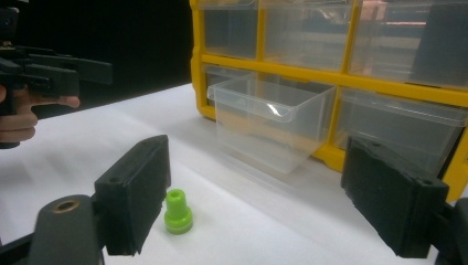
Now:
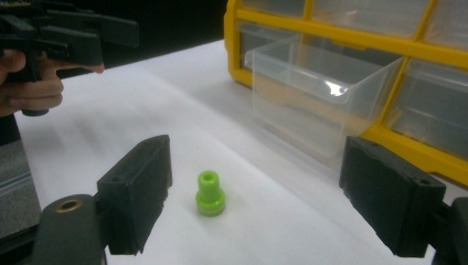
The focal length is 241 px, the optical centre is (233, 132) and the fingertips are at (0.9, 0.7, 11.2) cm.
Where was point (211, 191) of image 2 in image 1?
[178, 207]
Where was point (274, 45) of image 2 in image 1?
[233, 81]
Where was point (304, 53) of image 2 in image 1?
[261, 88]
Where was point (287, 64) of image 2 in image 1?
[244, 95]
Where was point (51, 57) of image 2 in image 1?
[31, 91]
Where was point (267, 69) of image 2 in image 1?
[227, 99]
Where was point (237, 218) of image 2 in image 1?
[205, 234]
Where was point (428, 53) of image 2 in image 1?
[353, 82]
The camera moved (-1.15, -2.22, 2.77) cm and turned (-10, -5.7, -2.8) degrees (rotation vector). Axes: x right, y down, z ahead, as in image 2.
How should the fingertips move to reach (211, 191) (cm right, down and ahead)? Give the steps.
Same point in image 1: (178, 207)
Lens distortion: small
Without the rotation = (178, 207) rotated by (10, 5.7, 2.8) degrees = (202, 160)
Disparity in y = 160 - 191 = -31 px
Pixels from centre = 160 - 132 = 28 px
Depth = (focal length * move down - pixels from centre * move ahead) / disparity = (241 * (-2.22) - 28 * 2.77) / (-31) = (-535.02 - 77.56) / (-31) = -612.58 / (-31) = 19.8 cm
Right of the camera = (x - centre x) * depth / focal length = (211 - 233) * 19.8 / 241 = -1.8 cm
Down from the camera = (y - centre y) * depth / focal length = (191 - 132) * 19.8 / 241 = 4.8 cm
From the fingertips = (right, down, depth) - fingertips = (-1.8, 4.8, 19.8) - (0.9, 0.7, 11.2) = (-2.7, 4.1, 8.6) cm
Between the fingers? no
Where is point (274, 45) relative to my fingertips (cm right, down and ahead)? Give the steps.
Same point in image 1: (233, 81)
Lens distortion: small
Without the rotation = (233, 81) rotated by (10, 5.7, 2.8) degrees = (261, 35)
Disparity in x = 261 - 274 = -13 px
Pixels from centre = 261 - 233 = 28 px
Depth = (focal length * move right - pixels from centre * move ahead) / disparity = (241 * (-1.15) - 28 * 2.77) / (-13) = (-277.15 - 77.56) / (-13) = -354.71 / (-13) = 27.3 cm
Right of the camera = (x - centre x) * depth / focal length = (274 - 233) * 27.3 / 241 = 4.6 cm
Down from the camera = (y - centre y) * depth / focal length = (45 - 132) * 27.3 / 241 = -9.9 cm
From the fingertips = (right, down, depth) - fingertips = (4.6, -9.9, 27.3) - (0.9, 0.7, 11.2) = (3.7, -10.6, 16.1) cm
Between the fingers? no
